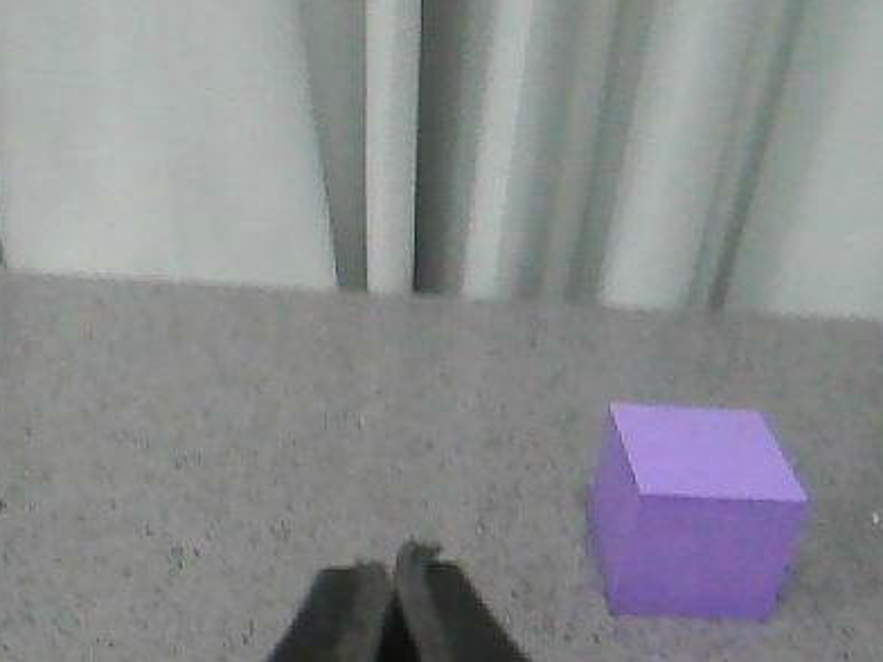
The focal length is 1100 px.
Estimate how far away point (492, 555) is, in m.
0.450
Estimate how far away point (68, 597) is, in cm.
41.6
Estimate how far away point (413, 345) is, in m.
0.595
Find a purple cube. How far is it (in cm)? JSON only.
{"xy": [697, 498], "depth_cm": 39.4}
